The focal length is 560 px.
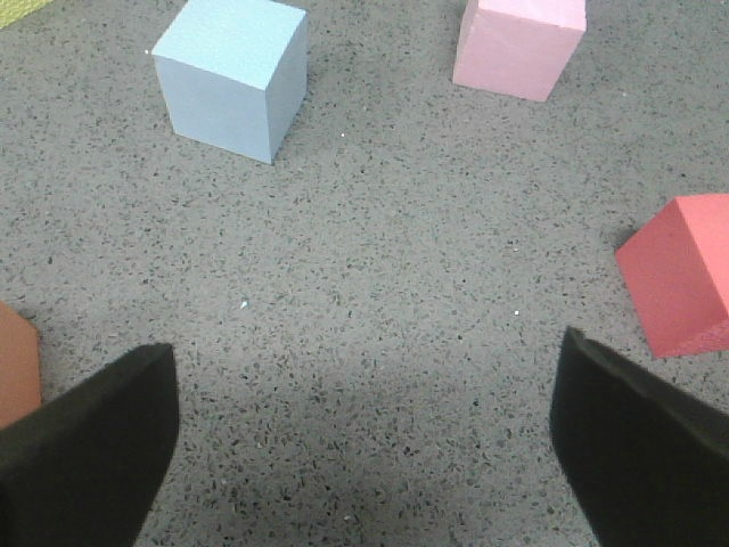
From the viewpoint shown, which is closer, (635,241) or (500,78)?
(635,241)

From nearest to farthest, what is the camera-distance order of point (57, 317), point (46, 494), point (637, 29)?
point (46, 494) < point (57, 317) < point (637, 29)

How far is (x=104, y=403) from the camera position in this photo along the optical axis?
0.265 feet

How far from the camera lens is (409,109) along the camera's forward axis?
0.354 m

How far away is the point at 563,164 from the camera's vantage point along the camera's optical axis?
1.135 feet

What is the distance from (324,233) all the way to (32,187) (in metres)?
0.157

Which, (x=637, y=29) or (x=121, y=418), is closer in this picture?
(x=121, y=418)

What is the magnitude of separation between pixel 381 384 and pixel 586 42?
0.949 feet

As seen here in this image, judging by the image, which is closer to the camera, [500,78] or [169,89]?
[169,89]

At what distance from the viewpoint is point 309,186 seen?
0.319m

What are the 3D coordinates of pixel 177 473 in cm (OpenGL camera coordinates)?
(-8.1, -9.7, -24.3)

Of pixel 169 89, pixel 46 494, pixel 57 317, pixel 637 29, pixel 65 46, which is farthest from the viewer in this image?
pixel 637 29

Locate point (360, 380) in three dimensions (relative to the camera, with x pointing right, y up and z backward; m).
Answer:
(-0.002, -0.064, -0.270)

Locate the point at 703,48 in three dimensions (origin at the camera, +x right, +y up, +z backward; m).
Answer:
(0.246, 0.145, -0.410)

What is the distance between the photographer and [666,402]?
7.8cm

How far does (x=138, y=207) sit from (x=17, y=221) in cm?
5.9

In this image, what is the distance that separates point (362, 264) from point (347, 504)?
0.116 m

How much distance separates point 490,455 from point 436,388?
3.8 centimetres

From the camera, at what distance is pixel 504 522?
24.7 cm

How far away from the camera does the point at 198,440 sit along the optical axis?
250 millimetres

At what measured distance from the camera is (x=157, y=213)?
0.301 metres

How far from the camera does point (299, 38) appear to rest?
30.0 centimetres

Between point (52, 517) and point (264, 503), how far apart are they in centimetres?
18.7
